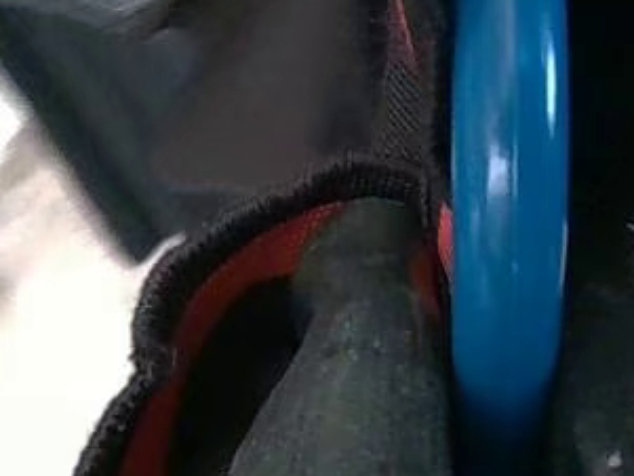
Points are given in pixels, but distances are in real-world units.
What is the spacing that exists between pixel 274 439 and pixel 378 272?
0.018m

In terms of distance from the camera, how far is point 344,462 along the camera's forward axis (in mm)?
57

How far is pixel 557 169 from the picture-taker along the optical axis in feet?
0.196

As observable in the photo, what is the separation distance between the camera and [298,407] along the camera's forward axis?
6.2 centimetres

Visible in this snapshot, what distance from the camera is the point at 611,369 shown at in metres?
0.061

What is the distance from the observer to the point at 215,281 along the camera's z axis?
0.093 metres

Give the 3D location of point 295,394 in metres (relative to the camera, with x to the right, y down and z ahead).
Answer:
(-0.001, 0.011, 0.064)

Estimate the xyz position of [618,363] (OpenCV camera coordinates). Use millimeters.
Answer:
(22, 9, 62)

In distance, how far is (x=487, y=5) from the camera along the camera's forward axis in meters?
0.061

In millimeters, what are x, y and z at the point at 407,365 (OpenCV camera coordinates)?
(7, 9, 63)

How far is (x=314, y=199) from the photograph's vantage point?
0.305 feet

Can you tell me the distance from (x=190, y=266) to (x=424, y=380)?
3.7 centimetres

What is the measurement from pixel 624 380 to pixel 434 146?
0.92 inches

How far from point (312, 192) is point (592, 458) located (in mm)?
46

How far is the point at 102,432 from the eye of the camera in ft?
0.289

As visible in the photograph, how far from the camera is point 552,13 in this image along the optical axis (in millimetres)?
60
